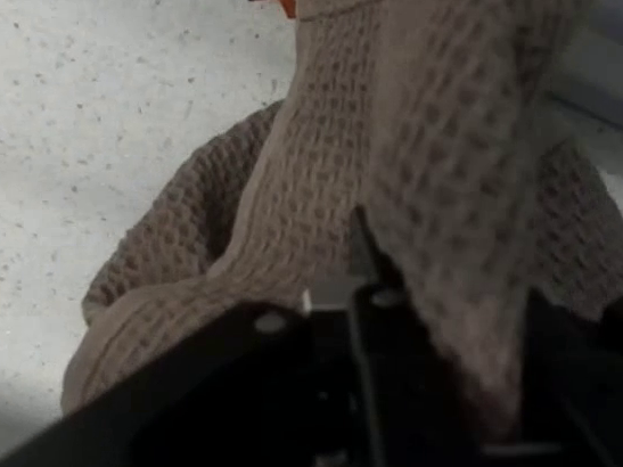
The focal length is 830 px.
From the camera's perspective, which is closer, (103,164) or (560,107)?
(560,107)

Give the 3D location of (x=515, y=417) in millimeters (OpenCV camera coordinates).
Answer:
(27, 24, 115)

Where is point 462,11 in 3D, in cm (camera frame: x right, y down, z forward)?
(2.4, -3.6, 13.4)

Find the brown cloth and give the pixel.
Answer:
(338,113)

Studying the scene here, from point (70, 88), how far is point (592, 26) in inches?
7.15

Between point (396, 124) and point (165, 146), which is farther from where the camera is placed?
point (165, 146)

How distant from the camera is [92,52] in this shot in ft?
0.95

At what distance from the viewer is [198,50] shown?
0.29 m

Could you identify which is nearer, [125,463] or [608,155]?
[125,463]

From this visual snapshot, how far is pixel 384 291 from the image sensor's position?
127 millimetres

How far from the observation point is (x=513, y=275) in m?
0.12

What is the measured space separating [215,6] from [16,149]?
0.335ft

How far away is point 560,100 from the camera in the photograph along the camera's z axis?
0.922ft

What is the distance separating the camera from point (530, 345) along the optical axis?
0.385ft

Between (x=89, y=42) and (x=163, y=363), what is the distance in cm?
20.4

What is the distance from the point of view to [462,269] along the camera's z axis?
12.2 cm

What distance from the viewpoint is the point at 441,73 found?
131 mm

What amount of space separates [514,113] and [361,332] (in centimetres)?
4.3
